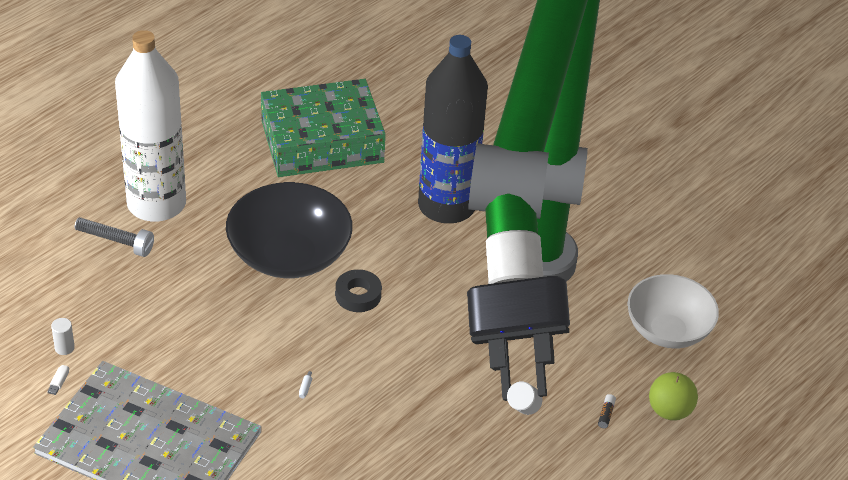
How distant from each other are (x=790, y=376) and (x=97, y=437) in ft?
3.111

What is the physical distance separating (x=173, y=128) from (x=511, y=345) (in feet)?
1.857

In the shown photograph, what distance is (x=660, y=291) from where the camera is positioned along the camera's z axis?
2.522 m

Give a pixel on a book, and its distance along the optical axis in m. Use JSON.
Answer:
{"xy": [144, 432], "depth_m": 2.311}

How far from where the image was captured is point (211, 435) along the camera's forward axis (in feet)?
7.588

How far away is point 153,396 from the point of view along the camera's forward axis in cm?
235.4

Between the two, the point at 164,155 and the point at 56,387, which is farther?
the point at 164,155

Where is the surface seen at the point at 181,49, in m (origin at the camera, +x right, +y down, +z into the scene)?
(-0.396, -0.311, 2.883)

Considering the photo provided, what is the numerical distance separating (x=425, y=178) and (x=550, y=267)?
0.753ft

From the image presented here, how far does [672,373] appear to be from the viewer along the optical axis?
7.781ft

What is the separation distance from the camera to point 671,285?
2.520 metres

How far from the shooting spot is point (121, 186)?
2651 millimetres

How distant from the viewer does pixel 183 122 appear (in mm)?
2758

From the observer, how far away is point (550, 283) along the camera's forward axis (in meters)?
2.043

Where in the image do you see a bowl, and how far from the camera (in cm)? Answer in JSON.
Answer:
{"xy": [672, 310], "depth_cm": 252.2}

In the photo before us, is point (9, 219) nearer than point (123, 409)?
No

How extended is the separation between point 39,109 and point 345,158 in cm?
49.4

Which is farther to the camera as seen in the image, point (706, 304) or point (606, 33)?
point (606, 33)

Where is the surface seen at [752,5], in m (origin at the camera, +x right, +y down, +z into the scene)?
(0.565, -0.404, 3.042)
